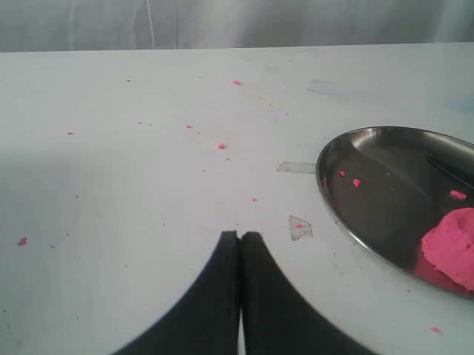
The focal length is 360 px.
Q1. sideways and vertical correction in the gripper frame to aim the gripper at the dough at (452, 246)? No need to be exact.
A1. Aligning the claw with the dough at (452, 246) in gripper coordinates takes 18 cm to the right and 10 cm down.

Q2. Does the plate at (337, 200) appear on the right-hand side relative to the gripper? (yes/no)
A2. yes

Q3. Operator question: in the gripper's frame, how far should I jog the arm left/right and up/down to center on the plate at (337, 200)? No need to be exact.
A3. Shift 10 cm to the right and 10 cm down.

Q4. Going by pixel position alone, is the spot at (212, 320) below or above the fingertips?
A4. In the frame, the spot at (212, 320) is below the fingertips.

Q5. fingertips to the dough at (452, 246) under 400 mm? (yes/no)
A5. yes

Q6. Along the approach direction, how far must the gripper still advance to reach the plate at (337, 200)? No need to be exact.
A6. 23 cm more.

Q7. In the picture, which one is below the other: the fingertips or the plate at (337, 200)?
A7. The fingertips appear below the plate at (337, 200) in the picture.

